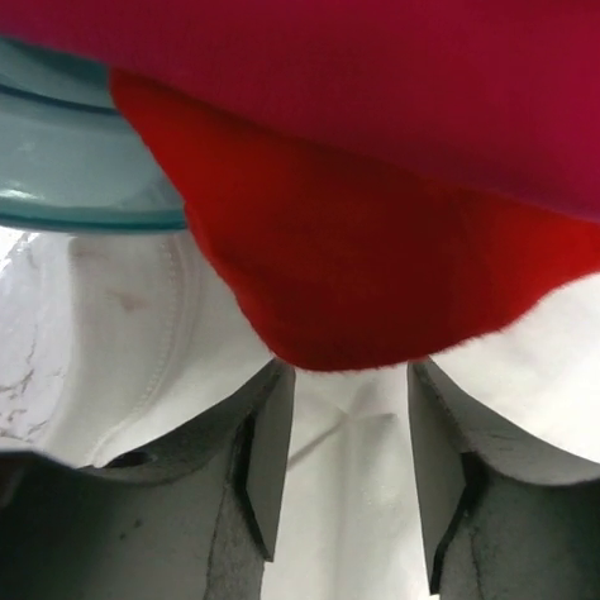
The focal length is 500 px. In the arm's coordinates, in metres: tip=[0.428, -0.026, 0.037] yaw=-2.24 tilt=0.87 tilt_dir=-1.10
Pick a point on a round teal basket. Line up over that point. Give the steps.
Round teal basket: at (31, 176)
Where the gripper would land: (319, 353)
Gap right in the picture ≈ -0.072 m
Gap up in the picture ≈ 0.044 m
Picture right, in the arm's axes = (cos(yaw), sin(yaw)) = (cos(-2.24), sin(-2.24)) = (-0.620, -0.784)
Picture up, in the arm's axes = (-sin(yaw), cos(yaw)) = (0.784, -0.620)
Move = gap right · picture right + gap up · picture up = -0.072 · (-0.620, -0.784) + 0.044 · (0.784, -0.620) = (0.079, 0.029) m
Target = tip + move = (0.428, -0.026) + (0.079, 0.029) = (0.507, 0.003) m
Length of the move = √(0.079² + 0.029²) = 0.084 m
Already lined up (within 0.02 m)? 0.084 ≥ 0.02, so no
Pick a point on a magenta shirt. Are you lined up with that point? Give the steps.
Magenta shirt: at (448, 90)
Where the gripper would land: (319, 353)
Gap right in the picture ≈ -0.032 m (measured in the arm's xy plane; from this camera angle, the point appears right of the landing spot)
Gap up in the picture ≈ 0.050 m
Picture right, in the arm's axes = (cos(yaw), sin(yaw)) = (cos(-2.24), sin(-2.24)) = (-0.620, -0.784)
Picture up, in the arm's axes = (-sin(yaw), cos(yaw)) = (0.784, -0.620)
Move = gap right · picture right + gap up · picture up = -0.032 · (-0.620, -0.784) + 0.050 · (0.784, -0.620) = (0.059, -0.006) m
Target = tip + move = (0.428, -0.026) + (0.059, -0.006) = (0.487, -0.032) m
Length of the move = √(0.059² + (-0.006)²) = 0.059 m
Lined up (within 0.02 m)? 0.059 ≥ 0.02, so no
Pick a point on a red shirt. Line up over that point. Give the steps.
Red shirt: at (360, 274)
Where the gripper would land: (319, 353)
Gap right in the picture ≈ -0.034 m (measured in the arm's xy plane; from this camera angle, the point appears right of the landing spot)
Gap up in the picture ≈ 0.032 m
Picture right, in the arm's axes = (cos(yaw), sin(yaw)) = (cos(-2.24), sin(-2.24)) = (-0.620, -0.784)
Picture up, in the arm's axes = (-sin(yaw), cos(yaw)) = (0.784, -0.620)
Move = gap right · picture right + gap up · picture up = -0.034 · (-0.620, -0.784) + 0.032 · (0.784, -0.620) = (0.046, 0.007) m
Target = tip + move = (0.428, -0.026) + (0.046, 0.007) = (0.474, -0.019) m
Length of the move = √(0.046² + 0.007²) = 0.047 m
Already lined up (within 0.02 m)? 0.047 ≥ 0.02, so no
